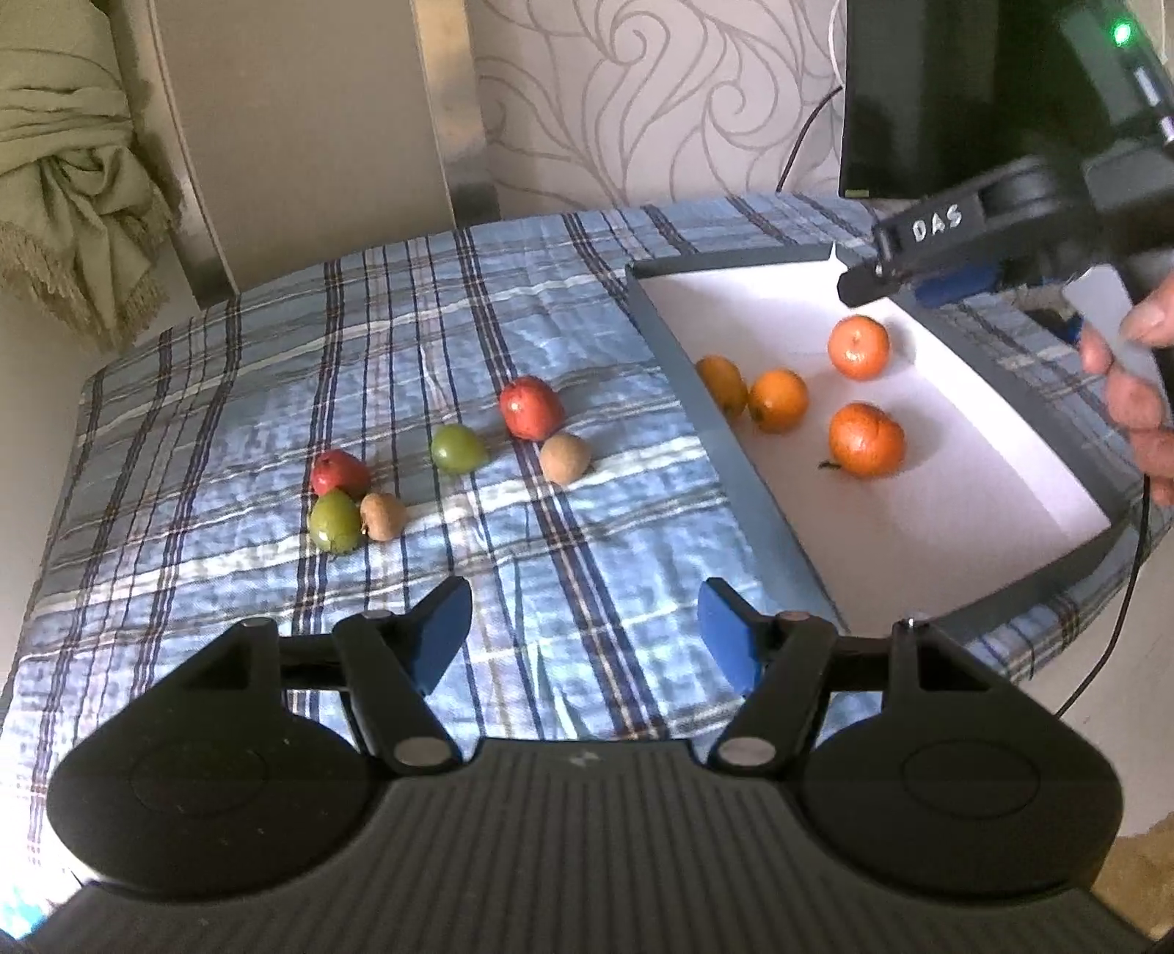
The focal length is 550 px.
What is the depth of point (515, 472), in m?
0.282
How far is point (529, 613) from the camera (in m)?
0.213
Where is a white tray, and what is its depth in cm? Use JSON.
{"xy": [984, 505], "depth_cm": 22.1}
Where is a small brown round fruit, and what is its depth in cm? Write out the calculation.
Pixel: (564, 459)
Edges: (554, 483), (574, 435)
Apparent size = sqrt((574 - 554)^2 + (483 - 435)^2) = 52 px
Real size ≈ 2.5 cm
Distance from the camera = focal length * real size / apparent size = 550 * 2.5 / 52 = 26.4 cm
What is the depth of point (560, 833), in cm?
4.7
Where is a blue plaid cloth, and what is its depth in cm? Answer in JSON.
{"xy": [177, 534], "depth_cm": 27.0}
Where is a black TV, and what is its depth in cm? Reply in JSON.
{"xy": [955, 91], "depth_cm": 51.8}
